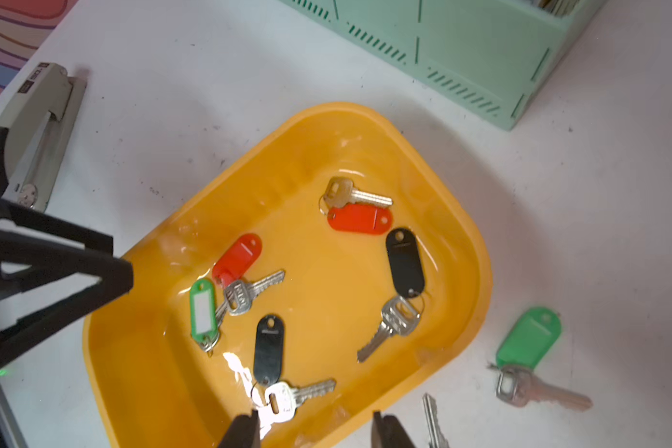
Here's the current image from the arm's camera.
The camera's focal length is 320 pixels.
I need to line up with the yellow storage box at 475,262. How far sideways? Measure in inches. Leave out the unit. Positive means right.
+3.2

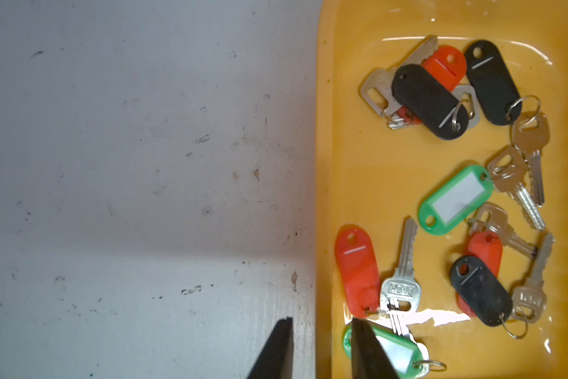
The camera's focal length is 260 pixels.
I need to line up with the red tag at 356,269. How far sideways? Measure in inches. Leave out the unit. Count right as positive.
+0.8

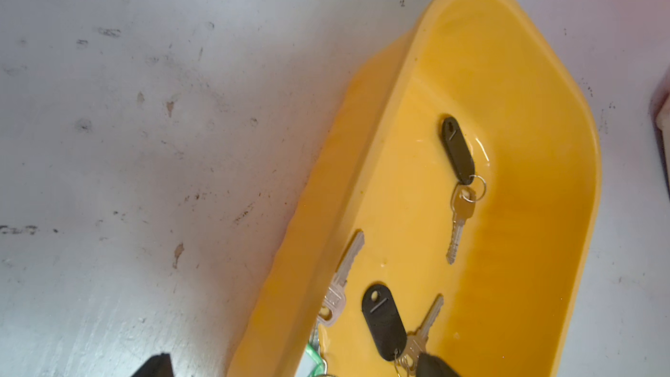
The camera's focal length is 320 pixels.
I need to line up with the black key at 384,323. How far sideways? Measure in inches. Leave out the unit. Positive means right.
+2.2

